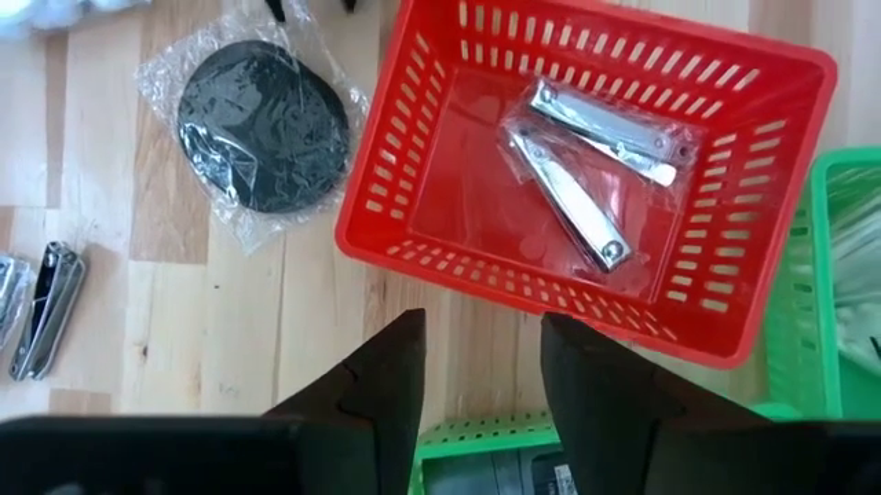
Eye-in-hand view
At what distance from the camera does the plastic-wrapped black disc at x=262, y=112 appear? [cm] Leave out the unit. Answer: 22.9
At what distance from the camera does the red basket at x=745, y=84 appear? [cm] Leave out the unit. Answer: 16.9
Is the target, the plastic-wrapped black disc at x=262, y=112, left or right of where the fingers are? Answer: left
Determine whether the red basket at x=745, y=84 is positioned to the right of the gripper in the frame. Answer: Yes.
What up/down adjustment of the end effector, in its own frame, centers it on the plastic-wrapped black disc at x=262, y=112? [cm] Answer: up 4.2
camera view, up or down, to get the fingers pointed at the red basket at x=745, y=84 Answer: up
